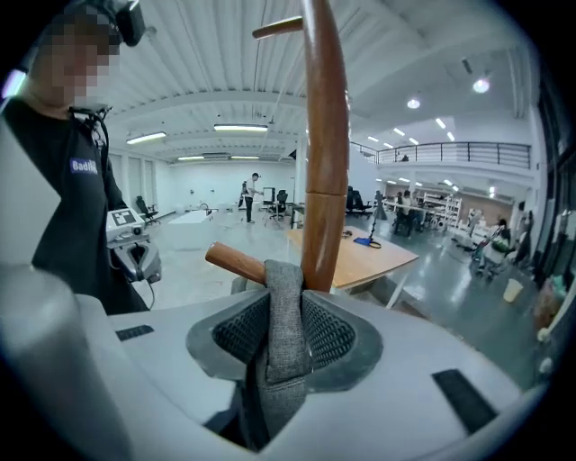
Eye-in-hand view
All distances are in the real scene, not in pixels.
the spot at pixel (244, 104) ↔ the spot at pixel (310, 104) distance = 3.06 m.
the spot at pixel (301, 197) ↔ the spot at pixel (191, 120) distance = 3.37 m.
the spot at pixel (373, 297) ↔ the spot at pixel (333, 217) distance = 1.89 m.
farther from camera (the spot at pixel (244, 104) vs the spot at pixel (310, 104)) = The spot at pixel (244, 104).
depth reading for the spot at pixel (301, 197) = 3.76 m.
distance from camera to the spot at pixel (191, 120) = 2.16 m.
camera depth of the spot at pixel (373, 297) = 1.41 m.
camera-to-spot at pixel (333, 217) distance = 0.09 m.
